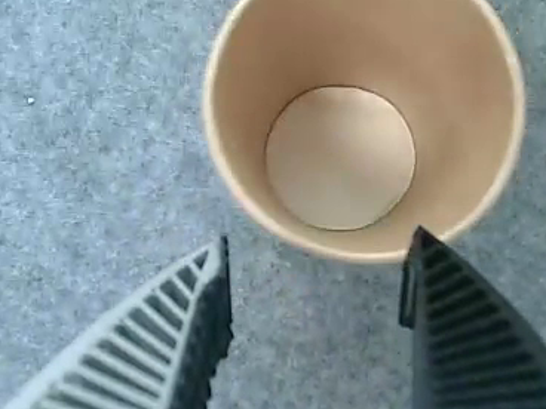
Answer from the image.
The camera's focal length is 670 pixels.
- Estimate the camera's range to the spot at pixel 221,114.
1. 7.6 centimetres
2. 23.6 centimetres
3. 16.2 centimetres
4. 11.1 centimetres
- 3
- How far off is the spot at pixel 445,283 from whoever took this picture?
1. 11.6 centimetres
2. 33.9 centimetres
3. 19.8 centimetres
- 1
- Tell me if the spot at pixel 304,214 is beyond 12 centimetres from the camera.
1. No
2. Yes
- 2
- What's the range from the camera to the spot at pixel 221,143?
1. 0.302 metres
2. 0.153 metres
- 2
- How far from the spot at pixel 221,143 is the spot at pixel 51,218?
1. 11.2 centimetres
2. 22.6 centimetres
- 1
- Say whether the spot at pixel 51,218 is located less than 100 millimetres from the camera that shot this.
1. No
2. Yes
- 1
